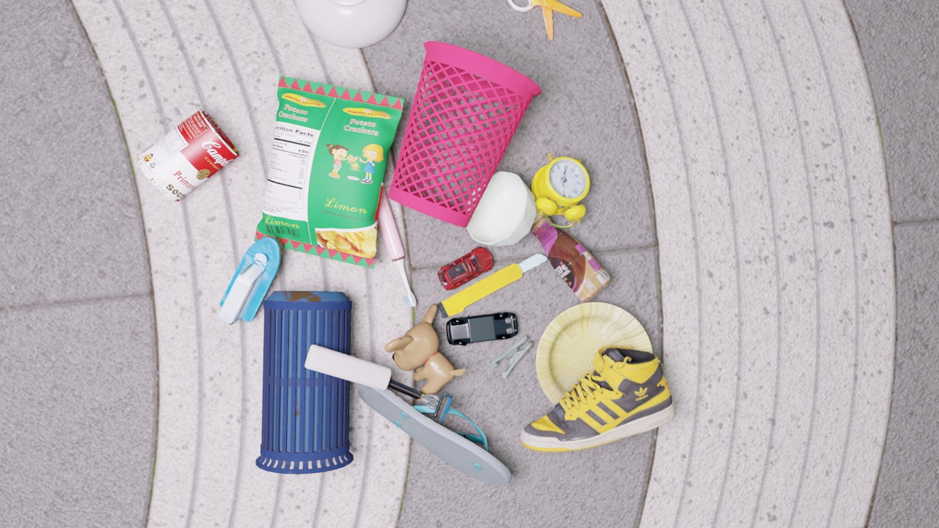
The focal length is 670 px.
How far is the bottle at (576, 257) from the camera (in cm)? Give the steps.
Edges: (536, 217), (600, 291)
True span ≈ 15.3 cm
Apparent span = √((600 − 536)² + (291 − 217)²) = 98 px
Depth = focal length × true span / apparent span = 670 × 15.3 / 98 = 104.6 cm
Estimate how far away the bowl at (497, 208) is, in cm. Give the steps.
Edges: (517, 174), (481, 245)
True span ≈ 12.1 cm
Apparent span = √((517 − 481)² + (245 − 174)²) = 80 px
Depth = focal length × true span / apparent span = 670 × 12.1 / 80 = 101.3 cm
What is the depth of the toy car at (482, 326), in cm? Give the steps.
Edges: (446, 333), (518, 324)
True span ≈ 11.4 cm
Apparent span = √((518 − 446)² + (333 − 324)²) = 73 px
Depth = focal length × true span / apparent span = 670 × 11.4 / 73 = 104.6 cm
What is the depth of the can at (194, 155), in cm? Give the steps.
Edges: (151, 183), (222, 131)
True span ≈ 13.1 cm
Apparent span = √((222 − 151)² + (183 − 131)²) = 88 px
Depth = focal length × true span / apparent span = 670 × 13.1 / 88 = 99.7 cm
